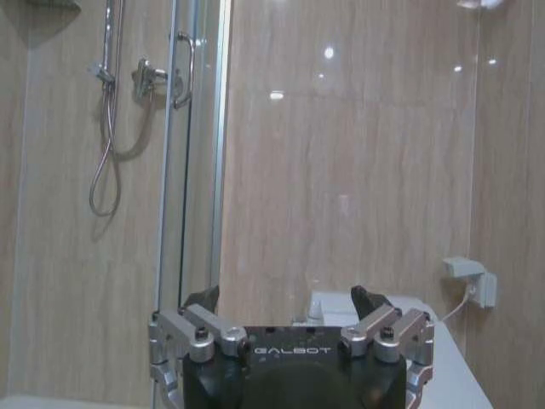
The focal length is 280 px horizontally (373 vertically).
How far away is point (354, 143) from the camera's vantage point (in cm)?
115.0

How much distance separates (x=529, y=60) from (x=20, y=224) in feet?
6.39

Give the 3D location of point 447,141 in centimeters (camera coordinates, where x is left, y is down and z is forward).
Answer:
(-72.4, -21.3, 114.4)

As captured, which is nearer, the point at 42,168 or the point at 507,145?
the point at 507,145

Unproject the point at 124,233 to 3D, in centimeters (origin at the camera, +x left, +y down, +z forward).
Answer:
(61.5, 7.7, 112.9)

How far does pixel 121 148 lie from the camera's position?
1.15 m

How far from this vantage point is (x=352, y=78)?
116.5cm

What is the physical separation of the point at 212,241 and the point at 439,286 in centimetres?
94.2

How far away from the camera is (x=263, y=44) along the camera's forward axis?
1.19 m

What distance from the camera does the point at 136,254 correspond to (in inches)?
44.28

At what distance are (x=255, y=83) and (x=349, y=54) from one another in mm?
414

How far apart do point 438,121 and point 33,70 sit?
171.3cm

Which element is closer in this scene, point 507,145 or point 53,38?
point 507,145

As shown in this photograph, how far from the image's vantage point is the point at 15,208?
3.650ft

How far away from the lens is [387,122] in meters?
1.15

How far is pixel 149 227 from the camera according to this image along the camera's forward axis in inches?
44.56

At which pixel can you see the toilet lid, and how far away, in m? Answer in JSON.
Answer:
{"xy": [450, 367], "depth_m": 0.682}
